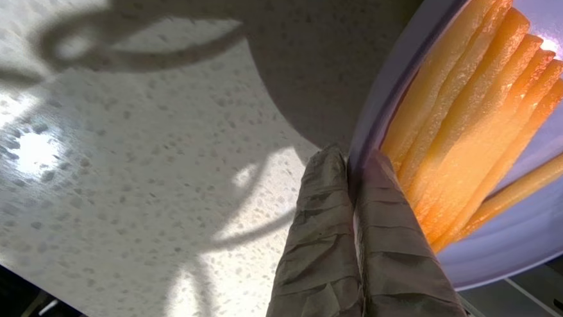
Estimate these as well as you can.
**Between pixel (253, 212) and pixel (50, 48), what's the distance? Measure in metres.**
0.114 metres.

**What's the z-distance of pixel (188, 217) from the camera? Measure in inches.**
7.6 inches.

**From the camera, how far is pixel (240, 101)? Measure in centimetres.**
18.1 centimetres.

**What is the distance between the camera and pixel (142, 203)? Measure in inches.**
7.0 inches.

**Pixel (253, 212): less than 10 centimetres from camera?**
No.

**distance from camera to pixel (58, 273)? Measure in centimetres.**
17.3 centimetres.

